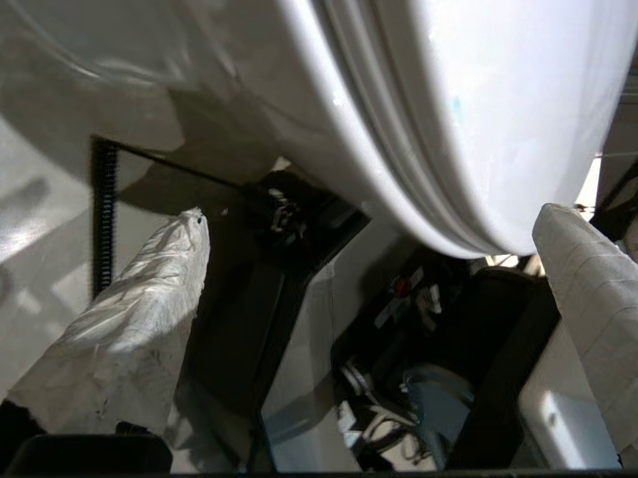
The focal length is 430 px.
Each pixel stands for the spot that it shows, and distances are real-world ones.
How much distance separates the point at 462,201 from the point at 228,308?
0.37m

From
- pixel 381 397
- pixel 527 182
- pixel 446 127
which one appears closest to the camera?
pixel 446 127

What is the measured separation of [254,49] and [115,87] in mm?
394

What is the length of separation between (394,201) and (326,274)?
0.24 m

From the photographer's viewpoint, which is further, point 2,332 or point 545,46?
point 2,332

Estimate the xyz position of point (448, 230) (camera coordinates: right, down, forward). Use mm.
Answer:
(70, -5, 232)

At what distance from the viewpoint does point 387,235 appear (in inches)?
19.52

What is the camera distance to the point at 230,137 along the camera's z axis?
1.979 ft

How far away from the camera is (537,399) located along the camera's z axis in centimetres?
34.4

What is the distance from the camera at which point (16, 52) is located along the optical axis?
427 millimetres

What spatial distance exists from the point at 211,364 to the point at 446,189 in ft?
1.36

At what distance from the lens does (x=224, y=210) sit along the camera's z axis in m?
0.62

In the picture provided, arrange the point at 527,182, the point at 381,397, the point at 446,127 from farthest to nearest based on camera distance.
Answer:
the point at 381,397
the point at 527,182
the point at 446,127

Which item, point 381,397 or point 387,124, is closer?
point 387,124

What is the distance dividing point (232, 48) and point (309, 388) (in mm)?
395

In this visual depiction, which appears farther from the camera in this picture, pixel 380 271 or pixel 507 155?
pixel 380 271

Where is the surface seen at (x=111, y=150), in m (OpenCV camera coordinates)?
(-0.240, -0.102, 0.506)

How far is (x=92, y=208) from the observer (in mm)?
511

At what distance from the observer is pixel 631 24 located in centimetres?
31.3

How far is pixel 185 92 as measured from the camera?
21.40 inches

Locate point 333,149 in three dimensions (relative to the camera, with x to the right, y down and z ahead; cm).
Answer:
(0.6, -3.9, 19.3)

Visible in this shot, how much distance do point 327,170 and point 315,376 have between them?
32.7 centimetres

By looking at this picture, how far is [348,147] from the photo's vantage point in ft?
0.60
